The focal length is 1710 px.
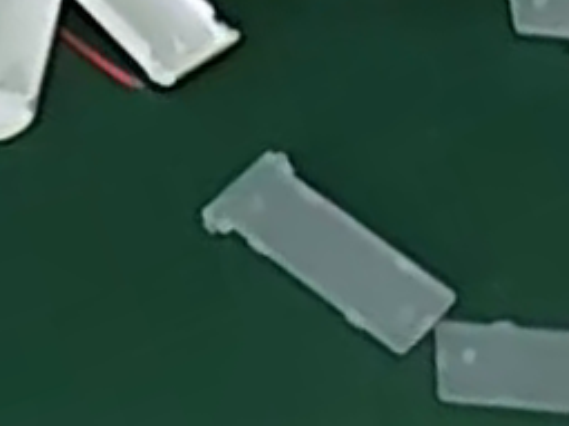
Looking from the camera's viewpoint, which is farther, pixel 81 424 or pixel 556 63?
pixel 556 63

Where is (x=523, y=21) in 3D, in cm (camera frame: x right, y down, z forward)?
(5.1, -4.1, 36.7)

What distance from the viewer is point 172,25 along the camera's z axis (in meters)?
0.355

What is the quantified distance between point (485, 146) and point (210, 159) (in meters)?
0.056

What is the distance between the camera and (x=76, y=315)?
0.319 metres

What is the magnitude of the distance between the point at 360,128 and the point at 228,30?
36mm

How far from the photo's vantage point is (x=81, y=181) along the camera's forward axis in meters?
0.336

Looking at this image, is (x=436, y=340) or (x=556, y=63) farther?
(x=556, y=63)

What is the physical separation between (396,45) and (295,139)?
0.034 m

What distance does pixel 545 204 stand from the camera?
34.5cm

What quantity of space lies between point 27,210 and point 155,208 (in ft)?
0.082

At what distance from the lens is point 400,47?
36.1 centimetres

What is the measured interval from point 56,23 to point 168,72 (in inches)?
1.02

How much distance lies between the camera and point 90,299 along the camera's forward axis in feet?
1.056

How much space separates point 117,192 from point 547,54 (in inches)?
3.83

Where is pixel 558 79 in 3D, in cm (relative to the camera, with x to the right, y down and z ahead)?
(5.7, -2.8, 36.1)

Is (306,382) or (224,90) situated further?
(224,90)

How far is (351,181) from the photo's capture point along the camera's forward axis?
339 millimetres

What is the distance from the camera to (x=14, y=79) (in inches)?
13.53

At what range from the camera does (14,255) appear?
32.5cm

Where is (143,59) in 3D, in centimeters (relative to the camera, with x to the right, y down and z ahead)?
(-2.9, -3.2, 35.0)
